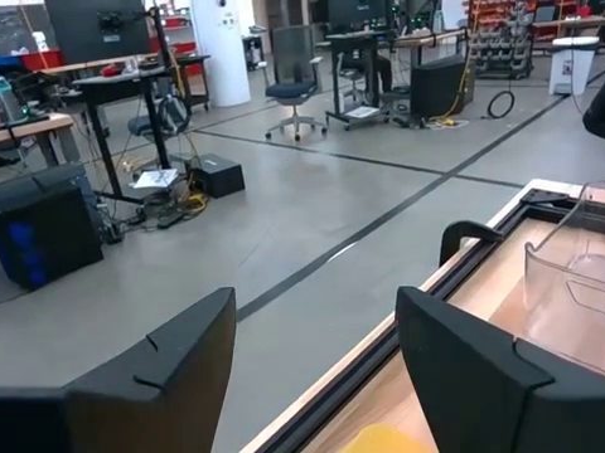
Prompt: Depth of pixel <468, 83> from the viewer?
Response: 462.9 centimeters

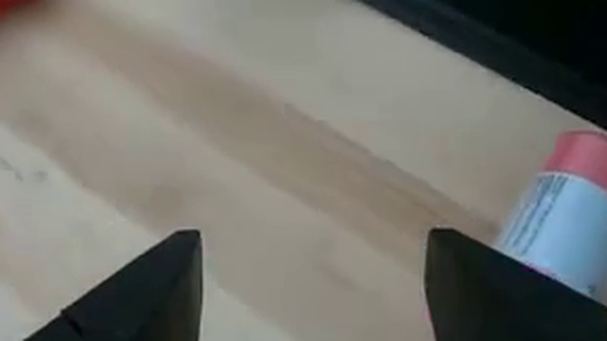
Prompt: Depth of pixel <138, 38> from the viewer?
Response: 28.8 centimeters

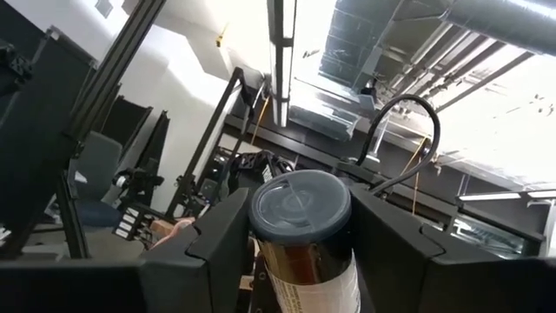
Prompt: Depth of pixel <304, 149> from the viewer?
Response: 485.3 centimeters

